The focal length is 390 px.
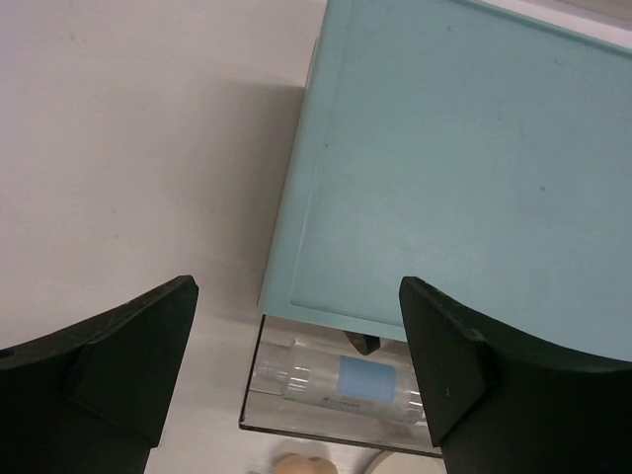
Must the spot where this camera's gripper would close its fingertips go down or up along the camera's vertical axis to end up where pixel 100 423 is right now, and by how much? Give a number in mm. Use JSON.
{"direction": "down", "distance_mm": 23}

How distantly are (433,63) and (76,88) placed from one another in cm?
33.3

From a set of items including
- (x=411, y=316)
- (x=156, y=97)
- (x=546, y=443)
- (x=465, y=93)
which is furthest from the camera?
(x=156, y=97)

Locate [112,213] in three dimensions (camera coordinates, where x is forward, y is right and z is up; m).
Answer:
(0.360, -0.193, 0.027)

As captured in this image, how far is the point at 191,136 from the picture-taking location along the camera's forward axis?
38.1 cm

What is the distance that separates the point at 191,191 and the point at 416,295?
29.7 cm

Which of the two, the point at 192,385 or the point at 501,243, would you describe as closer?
the point at 501,243

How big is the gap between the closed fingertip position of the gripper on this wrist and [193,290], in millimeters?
42

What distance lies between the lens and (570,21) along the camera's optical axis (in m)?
0.48

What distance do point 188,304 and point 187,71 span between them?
32.9cm

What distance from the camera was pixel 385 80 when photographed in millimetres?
243

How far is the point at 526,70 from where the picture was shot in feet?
0.86

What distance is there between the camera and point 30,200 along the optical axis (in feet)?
1.15

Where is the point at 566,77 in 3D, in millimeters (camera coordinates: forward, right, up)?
(266, 173, 115)

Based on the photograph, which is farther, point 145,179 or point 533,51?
point 145,179

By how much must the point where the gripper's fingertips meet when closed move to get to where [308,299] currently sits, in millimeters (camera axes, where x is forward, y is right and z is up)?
(67, 0, -16)

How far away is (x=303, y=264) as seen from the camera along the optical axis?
218 mm

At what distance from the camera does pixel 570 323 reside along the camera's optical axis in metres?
0.24

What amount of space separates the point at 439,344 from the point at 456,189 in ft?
0.51

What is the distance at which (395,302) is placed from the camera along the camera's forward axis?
22.4 centimetres

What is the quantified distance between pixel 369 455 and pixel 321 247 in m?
0.25

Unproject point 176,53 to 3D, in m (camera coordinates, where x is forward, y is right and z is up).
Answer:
(0.389, -0.145, 0.192)

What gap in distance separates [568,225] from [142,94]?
1.264ft

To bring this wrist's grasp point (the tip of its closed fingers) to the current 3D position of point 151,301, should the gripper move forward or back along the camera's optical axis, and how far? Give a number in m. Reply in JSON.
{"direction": "back", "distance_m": 0.039}

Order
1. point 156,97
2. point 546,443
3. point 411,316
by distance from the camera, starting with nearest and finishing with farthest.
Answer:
point 546,443 → point 411,316 → point 156,97

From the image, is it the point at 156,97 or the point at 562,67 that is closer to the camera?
the point at 562,67

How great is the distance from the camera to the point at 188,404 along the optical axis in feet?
1.14
